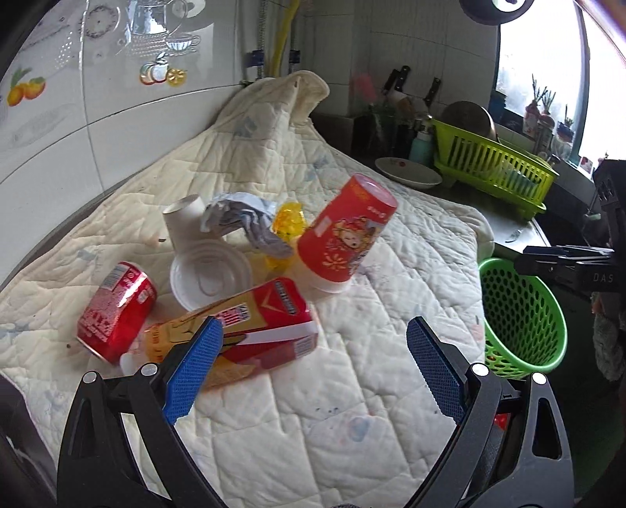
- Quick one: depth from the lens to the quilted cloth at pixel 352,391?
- around 19.2 cm
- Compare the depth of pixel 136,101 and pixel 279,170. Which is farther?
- pixel 279,170
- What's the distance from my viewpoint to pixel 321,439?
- around 15.6 cm
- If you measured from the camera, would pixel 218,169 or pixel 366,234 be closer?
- pixel 366,234
